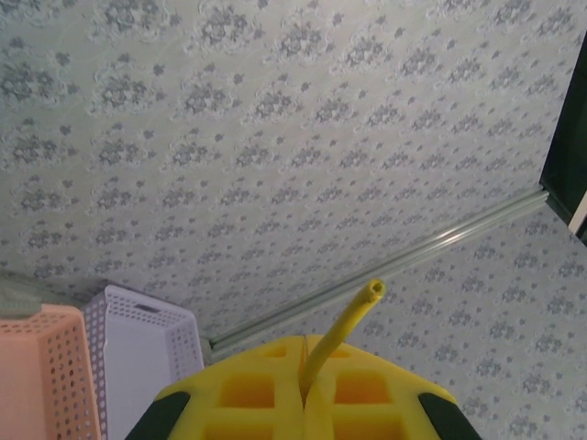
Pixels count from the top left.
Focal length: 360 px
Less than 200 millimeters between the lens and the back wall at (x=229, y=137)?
No.
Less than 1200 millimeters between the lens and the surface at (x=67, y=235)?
Yes.
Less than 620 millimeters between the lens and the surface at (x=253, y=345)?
No.
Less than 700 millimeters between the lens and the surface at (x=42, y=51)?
Yes.
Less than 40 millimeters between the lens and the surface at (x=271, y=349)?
No.
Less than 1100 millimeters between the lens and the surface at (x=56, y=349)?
Yes.
